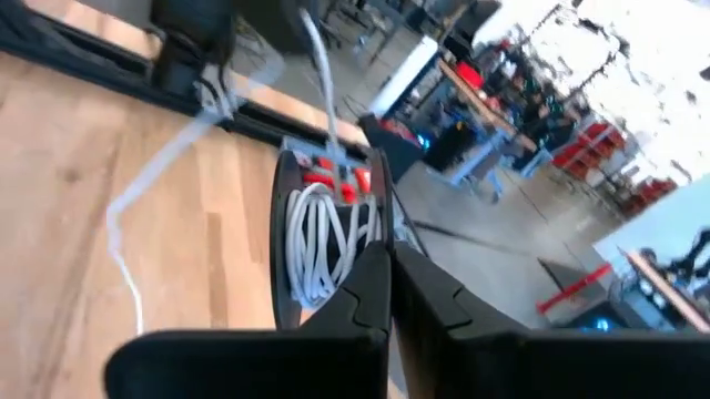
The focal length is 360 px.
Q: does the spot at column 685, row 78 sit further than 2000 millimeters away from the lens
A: Yes.
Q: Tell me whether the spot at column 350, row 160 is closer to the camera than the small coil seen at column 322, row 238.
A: No.
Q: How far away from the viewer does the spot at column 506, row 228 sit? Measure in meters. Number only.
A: 3.720
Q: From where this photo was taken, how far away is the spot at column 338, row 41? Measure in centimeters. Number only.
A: 499.2
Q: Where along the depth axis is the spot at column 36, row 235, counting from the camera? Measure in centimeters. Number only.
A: 26.6
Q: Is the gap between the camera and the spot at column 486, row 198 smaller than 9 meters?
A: Yes.
